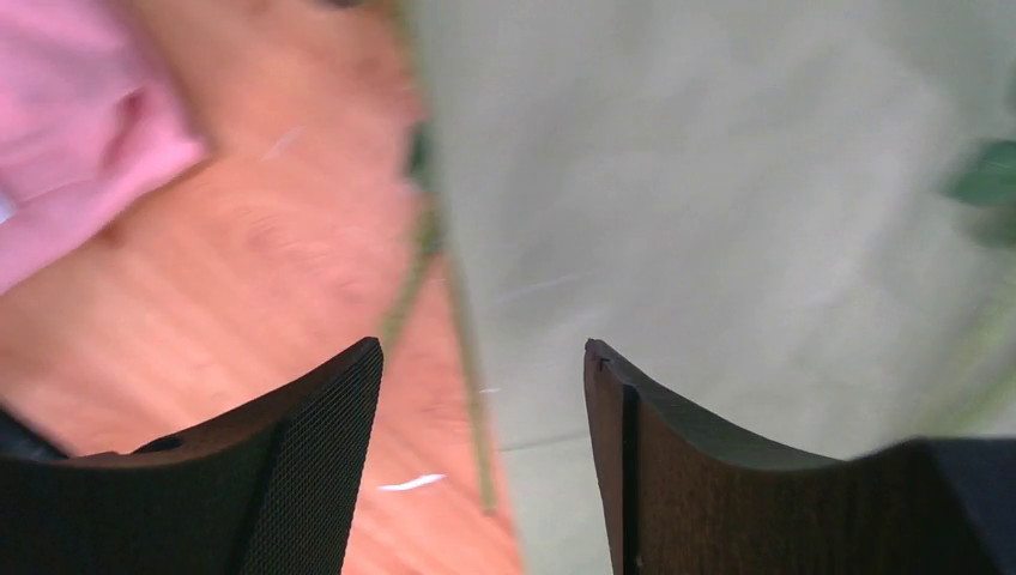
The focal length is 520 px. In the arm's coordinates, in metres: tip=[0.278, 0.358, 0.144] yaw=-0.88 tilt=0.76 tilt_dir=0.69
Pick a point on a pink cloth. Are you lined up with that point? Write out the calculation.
Pink cloth: at (100, 143)
Spot straight below the gripper: (493, 297)
Offset right in the picture ≈ -0.178 m
Offset up in the picture ≈ 0.075 m
Picture right, in the arm's axes = (cos(yaw), sin(yaw)) = (cos(-0.88), sin(-0.88)) = (0.637, -0.771)
Picture up, in the arm's axes = (-sin(yaw), cos(yaw)) = (0.771, 0.637)
Move = offset right · picture right + offset up · picture up = -0.178 · (0.637, -0.771) + 0.075 · (0.771, 0.637) = (-0.056, 0.185) m
New position = tip + move = (0.278, 0.358) + (-0.056, 0.185) = (0.222, 0.543) m
Length of the move = √((-0.056)² + 0.185²) = 0.193 m
Lined up (within 0.02 m)? 0.193 ≥ 0.02, so no
